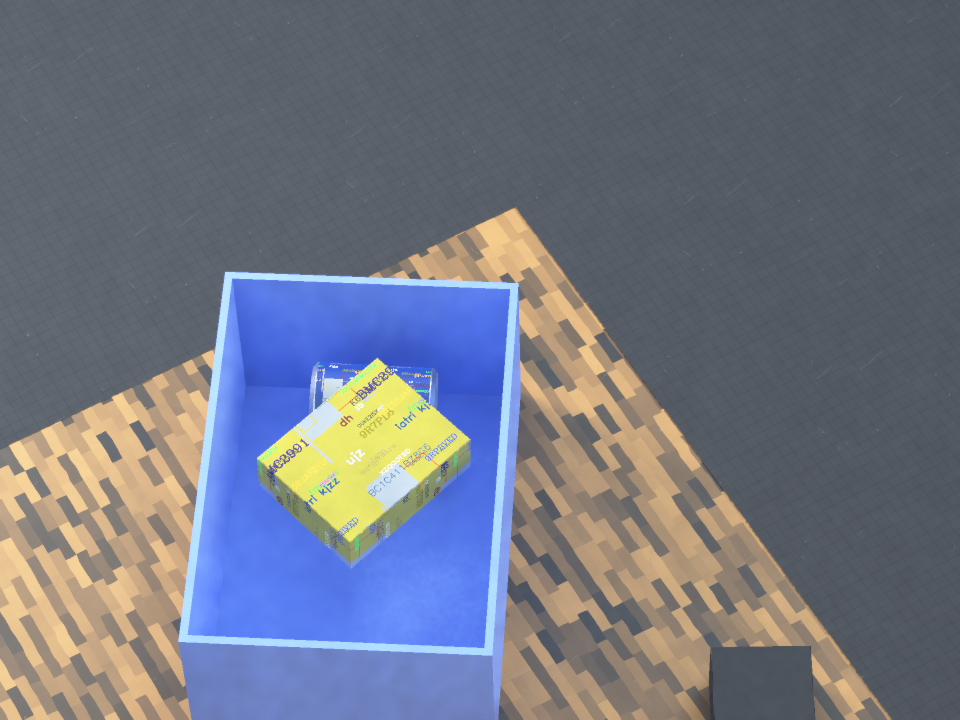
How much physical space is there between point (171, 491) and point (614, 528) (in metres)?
0.402

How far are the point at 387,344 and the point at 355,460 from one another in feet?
0.687

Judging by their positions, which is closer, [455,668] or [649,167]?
[455,668]

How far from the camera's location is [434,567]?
10.809 ft

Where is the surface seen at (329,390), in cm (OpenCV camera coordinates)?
(-13.2, 2.7, 325.3)

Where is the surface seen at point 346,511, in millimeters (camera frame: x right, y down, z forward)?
(-113, 128, 3134)

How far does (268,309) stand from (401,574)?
0.869 feet

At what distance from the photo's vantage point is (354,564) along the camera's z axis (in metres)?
3.158

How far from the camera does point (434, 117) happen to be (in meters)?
4.625

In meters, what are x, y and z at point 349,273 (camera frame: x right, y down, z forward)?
(-0.158, -0.105, 4.489)

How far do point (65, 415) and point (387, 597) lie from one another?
118.2 centimetres

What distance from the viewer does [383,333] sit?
3329mm

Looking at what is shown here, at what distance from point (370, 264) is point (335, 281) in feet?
4.023

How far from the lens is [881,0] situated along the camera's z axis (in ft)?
15.482

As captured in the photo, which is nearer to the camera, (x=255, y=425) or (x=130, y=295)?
(x=255, y=425)

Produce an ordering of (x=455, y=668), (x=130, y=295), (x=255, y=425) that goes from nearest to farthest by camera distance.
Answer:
(x=455, y=668), (x=255, y=425), (x=130, y=295)

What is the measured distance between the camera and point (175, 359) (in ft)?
14.504

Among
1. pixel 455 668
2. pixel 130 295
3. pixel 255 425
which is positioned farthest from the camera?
pixel 130 295

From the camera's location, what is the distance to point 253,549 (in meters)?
3.309

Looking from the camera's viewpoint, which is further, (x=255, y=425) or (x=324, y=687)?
(x=255, y=425)

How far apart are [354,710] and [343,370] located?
0.315 metres

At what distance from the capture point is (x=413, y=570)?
329.3 centimetres

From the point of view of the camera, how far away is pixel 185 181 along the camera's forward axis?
457.5 cm
